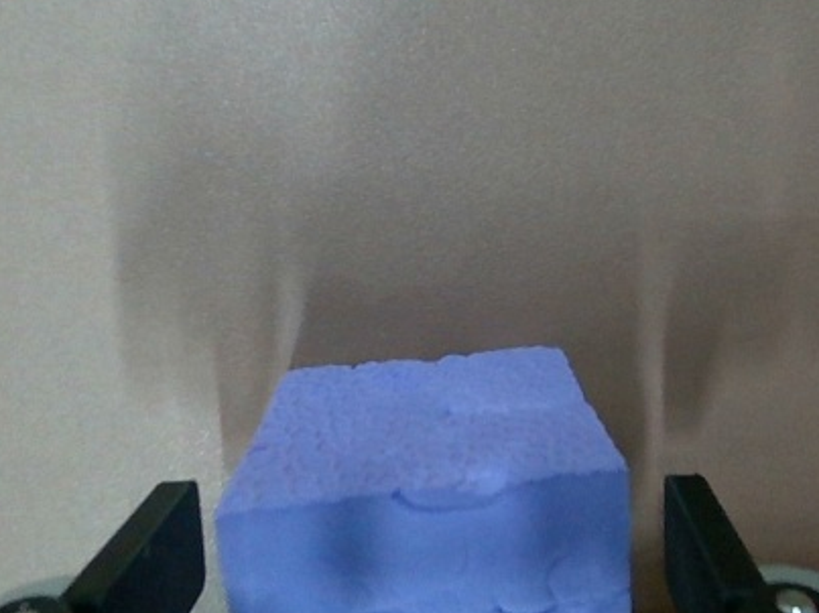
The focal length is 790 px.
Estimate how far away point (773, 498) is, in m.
0.173
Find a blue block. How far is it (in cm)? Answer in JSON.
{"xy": [425, 516], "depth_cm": 10.5}
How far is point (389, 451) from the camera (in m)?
0.118
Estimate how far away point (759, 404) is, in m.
0.170
